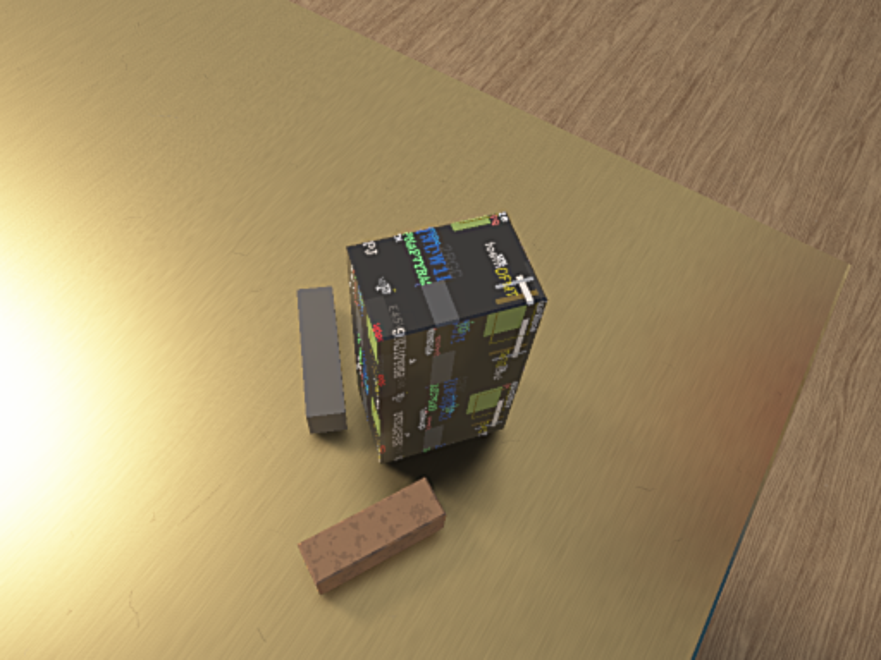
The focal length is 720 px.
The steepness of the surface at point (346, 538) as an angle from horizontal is 0 deg.
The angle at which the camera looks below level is 59 deg.
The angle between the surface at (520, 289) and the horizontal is 0 deg.
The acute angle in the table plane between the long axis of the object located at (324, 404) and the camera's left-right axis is 81 deg.
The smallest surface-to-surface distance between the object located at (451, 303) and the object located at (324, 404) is 0.006 meters.
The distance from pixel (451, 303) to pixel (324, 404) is 0.096 meters.
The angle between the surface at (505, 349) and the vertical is 0 deg.
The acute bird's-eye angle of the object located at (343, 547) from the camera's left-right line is 29 deg.
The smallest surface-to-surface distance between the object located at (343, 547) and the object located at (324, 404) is 0.039 meters.
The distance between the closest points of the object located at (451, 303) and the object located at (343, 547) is 0.016 meters.
